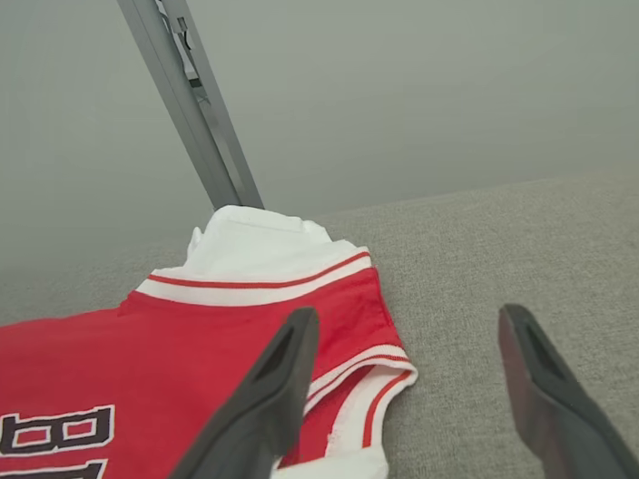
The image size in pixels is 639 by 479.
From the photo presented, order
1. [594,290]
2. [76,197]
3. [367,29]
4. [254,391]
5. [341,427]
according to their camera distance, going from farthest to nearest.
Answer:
[76,197]
[367,29]
[594,290]
[341,427]
[254,391]

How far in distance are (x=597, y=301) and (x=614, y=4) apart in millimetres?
454

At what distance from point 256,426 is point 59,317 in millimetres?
308

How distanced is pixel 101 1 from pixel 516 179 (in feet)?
1.826

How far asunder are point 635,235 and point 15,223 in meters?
0.830

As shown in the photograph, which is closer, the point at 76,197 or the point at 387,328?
the point at 387,328

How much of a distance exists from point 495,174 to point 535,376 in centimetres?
59.4

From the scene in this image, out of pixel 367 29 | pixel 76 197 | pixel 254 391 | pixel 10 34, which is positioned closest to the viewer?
pixel 254 391

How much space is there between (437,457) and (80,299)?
28.5 cm

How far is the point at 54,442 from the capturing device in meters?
0.221

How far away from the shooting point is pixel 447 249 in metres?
0.289

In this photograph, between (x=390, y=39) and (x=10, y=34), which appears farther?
(x=10, y=34)

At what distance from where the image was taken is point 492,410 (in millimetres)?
174

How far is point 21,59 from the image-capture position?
0.628 meters

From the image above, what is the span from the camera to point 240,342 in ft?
0.786

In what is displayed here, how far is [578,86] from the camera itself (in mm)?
537

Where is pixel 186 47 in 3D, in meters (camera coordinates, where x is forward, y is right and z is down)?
(0.604, -0.158, -0.233)

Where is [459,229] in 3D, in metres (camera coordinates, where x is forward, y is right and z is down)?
(0.310, 0.099, -0.008)

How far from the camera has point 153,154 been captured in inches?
26.58

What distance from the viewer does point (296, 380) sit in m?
0.083

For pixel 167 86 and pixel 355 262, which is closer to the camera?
pixel 355 262

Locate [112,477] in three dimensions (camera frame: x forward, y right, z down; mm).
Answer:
(195, -86, 100)

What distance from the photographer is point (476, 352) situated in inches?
7.97
